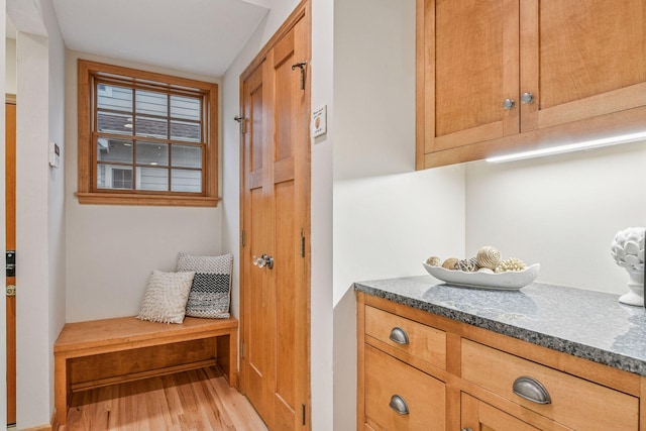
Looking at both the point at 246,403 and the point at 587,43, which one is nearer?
the point at 587,43

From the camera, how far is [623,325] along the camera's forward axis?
2.80ft

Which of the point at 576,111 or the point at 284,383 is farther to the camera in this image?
the point at 284,383

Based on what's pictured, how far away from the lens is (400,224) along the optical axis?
1.55 meters

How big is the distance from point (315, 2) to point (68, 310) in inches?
104

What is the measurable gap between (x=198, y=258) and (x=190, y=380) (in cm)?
91

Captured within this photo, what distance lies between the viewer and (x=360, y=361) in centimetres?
142

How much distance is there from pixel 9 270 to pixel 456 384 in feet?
7.36

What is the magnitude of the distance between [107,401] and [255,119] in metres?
2.12

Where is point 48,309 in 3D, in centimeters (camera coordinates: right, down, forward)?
(-152, 52, 207)

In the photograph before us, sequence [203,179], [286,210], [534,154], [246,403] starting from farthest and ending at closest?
[203,179] > [246,403] > [286,210] > [534,154]

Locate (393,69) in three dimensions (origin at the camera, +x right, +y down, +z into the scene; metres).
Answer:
(0.29, -0.60, 1.53)

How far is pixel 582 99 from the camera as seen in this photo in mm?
1037

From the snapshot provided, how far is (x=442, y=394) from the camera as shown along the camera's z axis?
3.47 ft

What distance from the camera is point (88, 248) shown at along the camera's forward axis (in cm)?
276

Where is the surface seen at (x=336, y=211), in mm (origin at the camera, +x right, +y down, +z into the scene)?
(52, -15, 1422)

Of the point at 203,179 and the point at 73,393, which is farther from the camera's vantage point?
the point at 203,179

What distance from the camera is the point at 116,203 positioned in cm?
283

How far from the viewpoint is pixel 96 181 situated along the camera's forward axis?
2.83 meters

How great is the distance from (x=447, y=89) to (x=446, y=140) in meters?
0.20

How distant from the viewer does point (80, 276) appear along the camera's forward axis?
2.73 metres

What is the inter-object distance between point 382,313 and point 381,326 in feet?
0.16

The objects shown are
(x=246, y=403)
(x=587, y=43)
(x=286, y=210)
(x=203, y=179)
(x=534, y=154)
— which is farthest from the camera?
(x=203, y=179)
